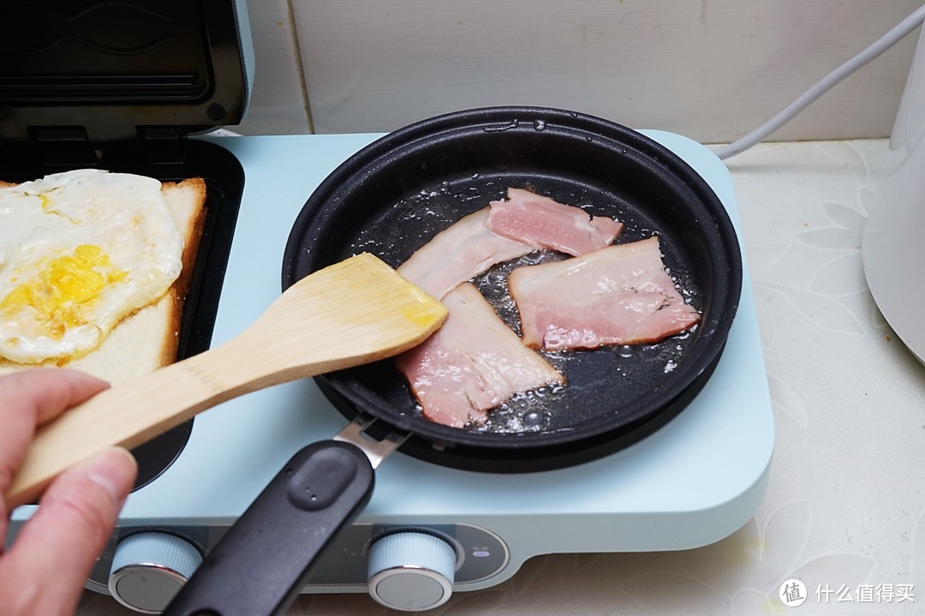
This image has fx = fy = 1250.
Q1. How far from the camera would you say the black plastic handle grip at <280, 535> is?
A1. about 49.6 cm

Q2. Work out how far the pink ham slice at <600, 300> is from the camera's viewpoint.
A2. about 61.7 cm

Q3. So how far away from us is the electric stove at <418, 492> in this picture?
A3. about 54.8 cm

Q4. Tell me the distance from the viewpoint to the control panel at <342, 565>.
A4. about 56.9 cm

